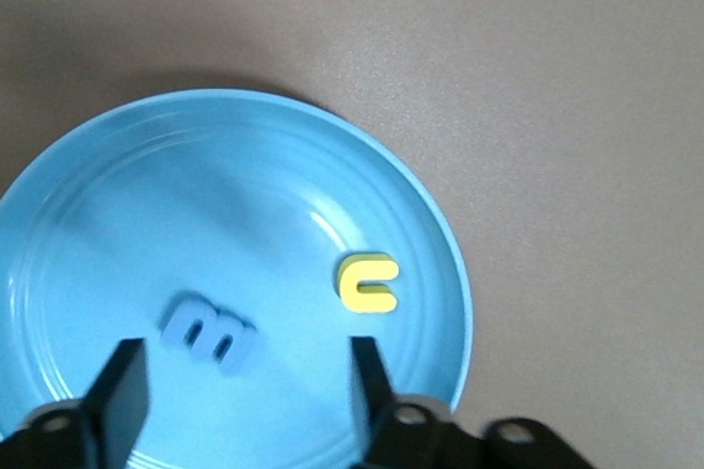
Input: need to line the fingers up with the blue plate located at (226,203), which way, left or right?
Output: Should be left.
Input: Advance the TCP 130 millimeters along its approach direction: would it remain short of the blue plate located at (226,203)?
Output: no
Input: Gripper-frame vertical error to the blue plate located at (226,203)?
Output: It's 32 millimeters up in the gripper's frame.
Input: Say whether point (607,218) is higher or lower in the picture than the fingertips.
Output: In the picture, point (607,218) appears higher than the fingertips.
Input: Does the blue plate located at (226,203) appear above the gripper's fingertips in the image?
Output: Yes.
